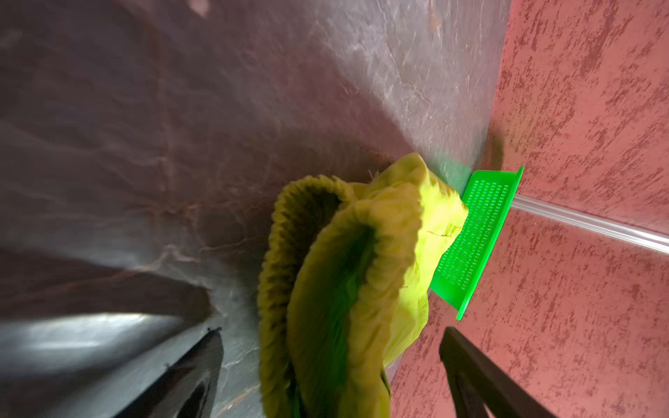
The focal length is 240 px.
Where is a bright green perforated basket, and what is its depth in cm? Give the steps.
Position in the image: (489, 195)
Opposite edges: (447, 302), (497, 171)
Apparent size = √((497 − 447)² + (302 − 171)²) = 140 px
Physical size ≈ 31.3 cm
Depth = focal length × physical size / apparent size = 240 × 31.3 / 140 = 53.7 cm
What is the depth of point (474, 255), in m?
0.533
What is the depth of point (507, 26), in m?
0.377
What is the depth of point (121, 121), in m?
0.061
